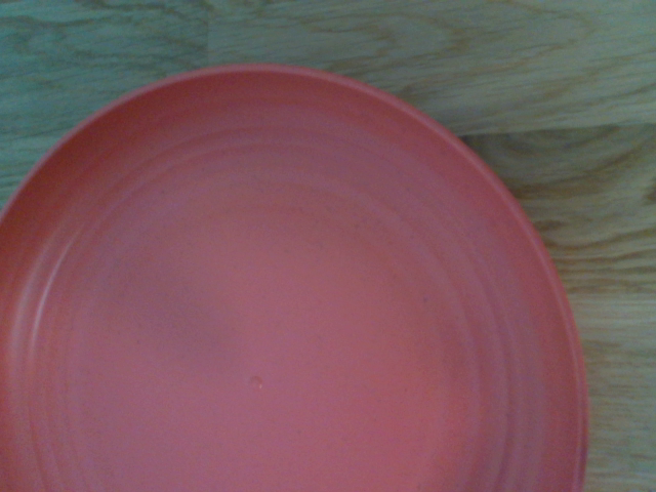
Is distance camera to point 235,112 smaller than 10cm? No.
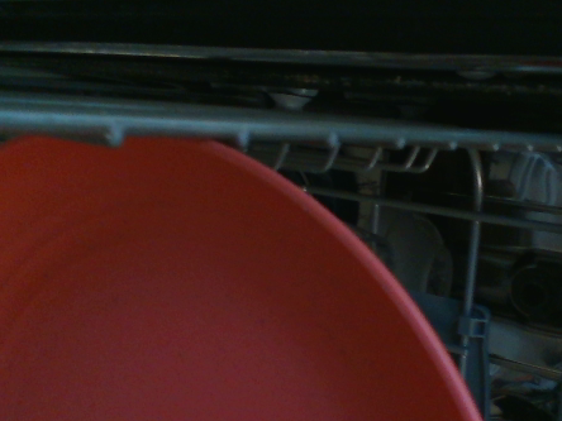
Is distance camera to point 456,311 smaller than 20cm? No.
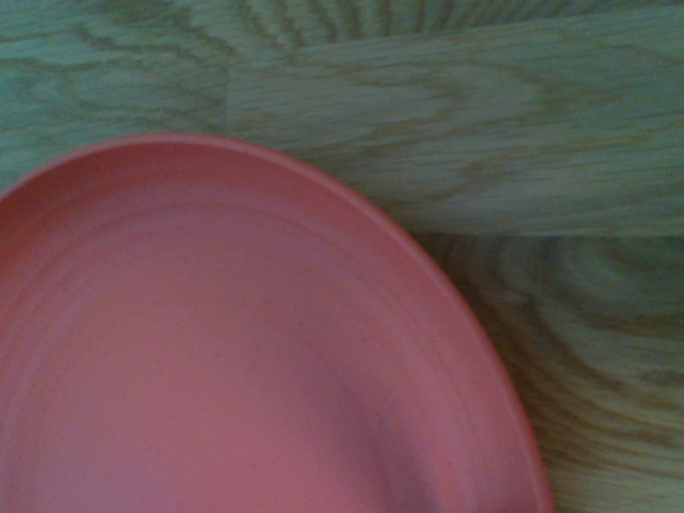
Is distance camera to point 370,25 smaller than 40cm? Yes.
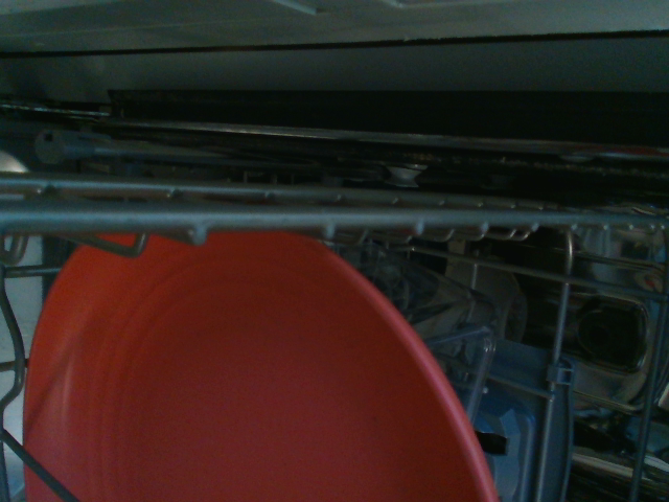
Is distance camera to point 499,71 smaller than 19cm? No.
